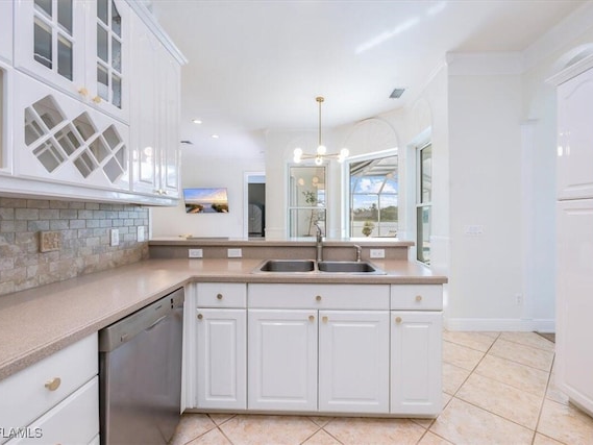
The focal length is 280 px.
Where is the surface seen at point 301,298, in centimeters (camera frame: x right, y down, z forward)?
(3, 43, 158)

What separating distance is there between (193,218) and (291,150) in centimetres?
317

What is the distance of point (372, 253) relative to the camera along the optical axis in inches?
85.3

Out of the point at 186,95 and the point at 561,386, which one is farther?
the point at 186,95

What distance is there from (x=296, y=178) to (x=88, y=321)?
4470 mm

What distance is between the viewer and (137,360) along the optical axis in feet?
3.73

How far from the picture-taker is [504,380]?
2002 mm

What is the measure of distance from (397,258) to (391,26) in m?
1.92

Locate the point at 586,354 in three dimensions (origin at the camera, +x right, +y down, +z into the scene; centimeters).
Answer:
(164, 75, 155)

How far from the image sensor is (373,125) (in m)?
4.37

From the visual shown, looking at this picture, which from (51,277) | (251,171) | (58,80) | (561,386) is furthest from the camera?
(251,171)

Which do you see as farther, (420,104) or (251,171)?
(251,171)

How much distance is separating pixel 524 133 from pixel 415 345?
2.60 m

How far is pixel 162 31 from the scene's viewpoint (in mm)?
1729

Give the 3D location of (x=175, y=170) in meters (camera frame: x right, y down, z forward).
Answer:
(-0.82, -0.35, 1.93)

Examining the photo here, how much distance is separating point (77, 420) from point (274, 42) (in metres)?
2.84

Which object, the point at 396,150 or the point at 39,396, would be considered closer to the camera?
the point at 39,396

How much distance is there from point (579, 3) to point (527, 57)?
0.64 metres

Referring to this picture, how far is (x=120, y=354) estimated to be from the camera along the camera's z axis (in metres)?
1.04

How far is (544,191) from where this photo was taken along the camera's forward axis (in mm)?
2777

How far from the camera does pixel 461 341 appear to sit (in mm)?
2633

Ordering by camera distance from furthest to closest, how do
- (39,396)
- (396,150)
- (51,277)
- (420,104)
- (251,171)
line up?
1. (251,171)
2. (396,150)
3. (420,104)
4. (51,277)
5. (39,396)

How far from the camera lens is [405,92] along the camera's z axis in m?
3.53
